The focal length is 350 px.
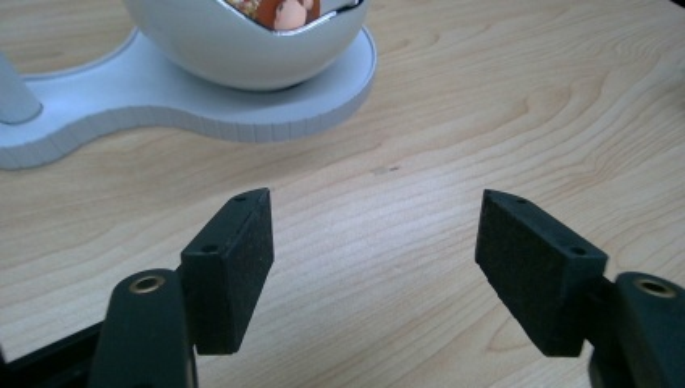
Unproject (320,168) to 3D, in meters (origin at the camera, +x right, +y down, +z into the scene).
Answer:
(-0.013, -0.015, 0.207)

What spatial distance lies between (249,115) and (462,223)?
5.42 inches

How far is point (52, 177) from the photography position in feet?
0.595

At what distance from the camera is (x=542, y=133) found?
250mm

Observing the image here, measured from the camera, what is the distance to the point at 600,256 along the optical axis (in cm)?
6.6

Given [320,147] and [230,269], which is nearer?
[230,269]

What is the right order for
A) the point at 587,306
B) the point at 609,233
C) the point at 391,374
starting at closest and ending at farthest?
the point at 587,306 < the point at 391,374 < the point at 609,233

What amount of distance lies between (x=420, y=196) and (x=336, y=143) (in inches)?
2.42

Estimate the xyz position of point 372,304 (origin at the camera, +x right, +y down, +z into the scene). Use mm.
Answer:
(14, 52, 165)

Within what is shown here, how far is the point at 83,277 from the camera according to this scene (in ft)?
0.510

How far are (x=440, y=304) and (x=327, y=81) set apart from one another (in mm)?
154

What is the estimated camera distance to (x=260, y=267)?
0.298ft

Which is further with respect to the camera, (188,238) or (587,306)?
(188,238)

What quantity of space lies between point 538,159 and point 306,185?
0.158 metres

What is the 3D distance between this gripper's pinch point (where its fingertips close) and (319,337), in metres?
0.071

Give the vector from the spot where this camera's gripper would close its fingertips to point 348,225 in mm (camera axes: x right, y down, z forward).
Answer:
(-7, 9, 74)

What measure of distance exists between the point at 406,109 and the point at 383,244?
0.110m

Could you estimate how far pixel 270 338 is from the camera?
5.93 inches

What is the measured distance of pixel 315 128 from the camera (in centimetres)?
21.9

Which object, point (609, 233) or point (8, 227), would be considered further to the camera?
point (609, 233)

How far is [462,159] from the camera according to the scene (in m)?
0.226

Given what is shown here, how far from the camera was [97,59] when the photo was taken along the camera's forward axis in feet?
0.777

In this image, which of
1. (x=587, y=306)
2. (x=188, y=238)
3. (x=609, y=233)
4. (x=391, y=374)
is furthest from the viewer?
(x=609, y=233)

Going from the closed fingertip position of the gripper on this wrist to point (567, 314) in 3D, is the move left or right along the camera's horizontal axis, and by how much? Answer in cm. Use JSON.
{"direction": "right", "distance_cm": 3.5}

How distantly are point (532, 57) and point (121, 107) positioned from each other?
0.322 metres

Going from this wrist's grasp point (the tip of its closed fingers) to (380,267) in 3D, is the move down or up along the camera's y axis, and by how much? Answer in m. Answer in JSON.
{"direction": "down", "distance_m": 0.029}

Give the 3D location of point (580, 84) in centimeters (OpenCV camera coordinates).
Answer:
(20.0, -9.2, 29.2)
